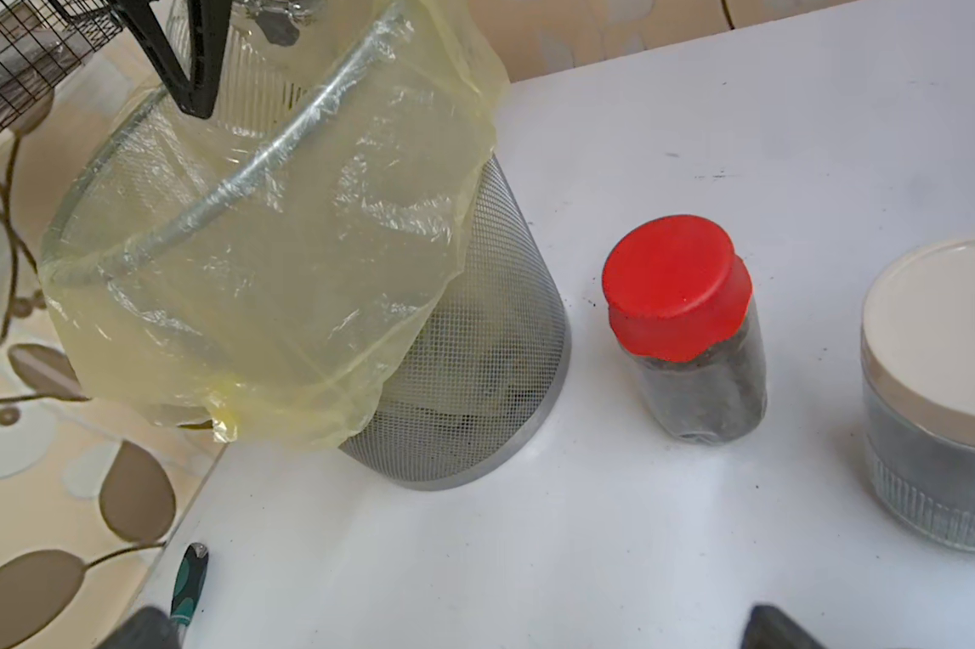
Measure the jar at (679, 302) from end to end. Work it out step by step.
True size: about 13.2 cm
Opposite edges: (664, 217), (706, 443)
Apparent size = sqrt((706 - 664)^2 + (443 - 217)^2) = 230 px
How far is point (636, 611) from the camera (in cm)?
32.0
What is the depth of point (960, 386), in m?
0.196
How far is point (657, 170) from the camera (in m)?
0.517
